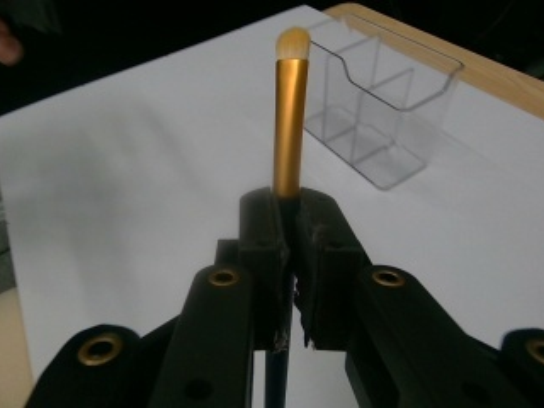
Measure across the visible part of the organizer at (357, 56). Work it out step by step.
True size ≈ 11.5 cm
Edges: (341, 157), (395, 32)
Size in the image = √((395 - 341)² + (157 - 32)²) = 136 px
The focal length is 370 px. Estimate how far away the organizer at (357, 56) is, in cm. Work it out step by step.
Depth = focal length × true size / size in the image = 370 × 11.5 / 136 = 31.3 cm
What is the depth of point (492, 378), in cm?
4.8
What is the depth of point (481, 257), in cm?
27.6
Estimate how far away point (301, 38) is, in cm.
7.6
